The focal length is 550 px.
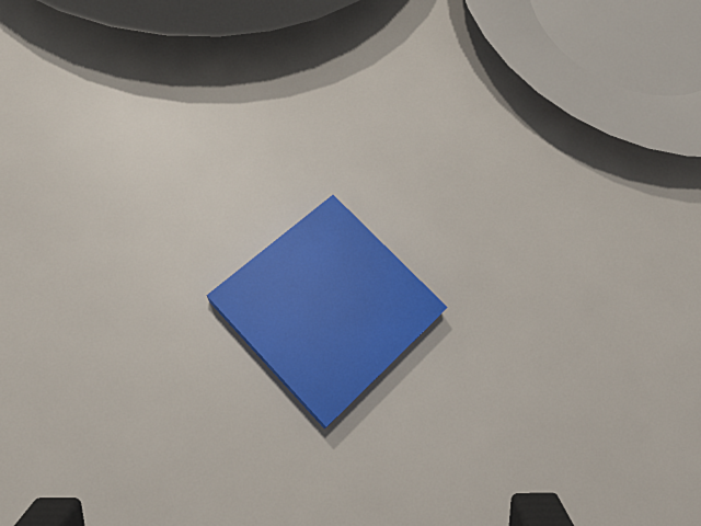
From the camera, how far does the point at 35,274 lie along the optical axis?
0.217 metres

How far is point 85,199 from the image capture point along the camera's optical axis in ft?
0.758

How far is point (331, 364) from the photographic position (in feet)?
0.689

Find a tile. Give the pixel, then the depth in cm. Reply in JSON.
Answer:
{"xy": [326, 308], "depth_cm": 21.8}

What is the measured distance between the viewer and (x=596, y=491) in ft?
0.701

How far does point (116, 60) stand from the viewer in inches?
10.15

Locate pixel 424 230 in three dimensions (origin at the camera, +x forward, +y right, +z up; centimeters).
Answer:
(24.5, 3.3, 1.4)

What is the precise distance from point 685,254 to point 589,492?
121mm

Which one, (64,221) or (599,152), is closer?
(64,221)

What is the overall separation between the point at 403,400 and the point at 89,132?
6.98 inches

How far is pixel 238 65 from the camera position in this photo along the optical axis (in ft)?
0.871

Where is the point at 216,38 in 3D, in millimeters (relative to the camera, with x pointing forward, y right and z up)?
(270, -65, 109)

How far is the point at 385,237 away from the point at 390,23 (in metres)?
0.122

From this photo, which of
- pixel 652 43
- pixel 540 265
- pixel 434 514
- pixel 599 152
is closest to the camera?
pixel 434 514

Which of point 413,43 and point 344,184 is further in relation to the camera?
point 413,43

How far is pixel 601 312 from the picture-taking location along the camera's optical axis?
0.793ft

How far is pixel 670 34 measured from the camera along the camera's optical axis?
0.304 meters

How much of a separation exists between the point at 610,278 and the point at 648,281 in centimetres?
1.8
